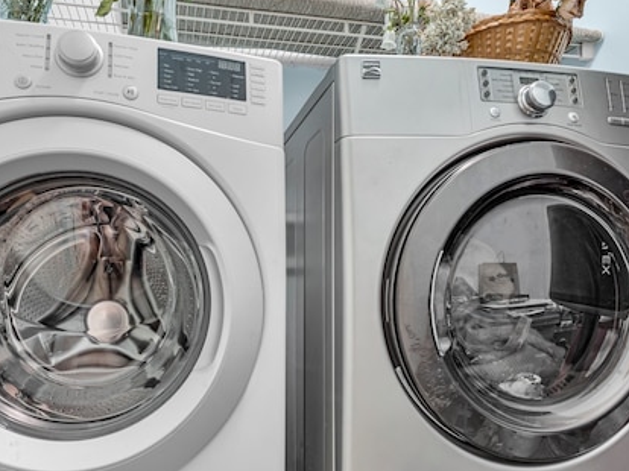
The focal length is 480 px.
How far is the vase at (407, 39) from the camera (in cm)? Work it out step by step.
Endpoints: (409, 23), (409, 55)
Physical size ~ 6.8 cm
Apparent size = 55 - 23 = 32 px
Depth = focal length * physical size / apparent size = 480 * 6.8 / 32 = 102.0 cm
